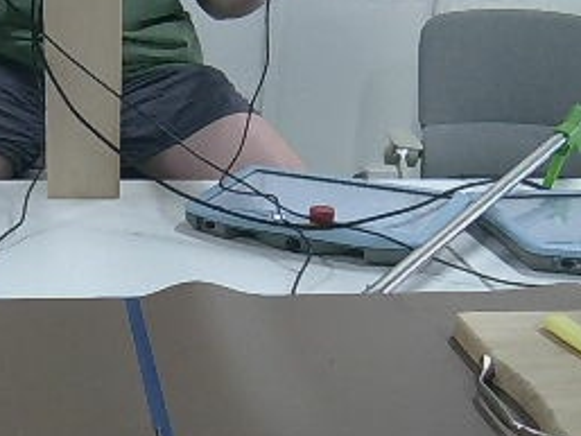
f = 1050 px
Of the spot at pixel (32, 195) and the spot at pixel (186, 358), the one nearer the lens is the spot at pixel (186, 358).
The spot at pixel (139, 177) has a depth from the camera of 61.3 inches.
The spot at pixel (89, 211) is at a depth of 50.8 inches.
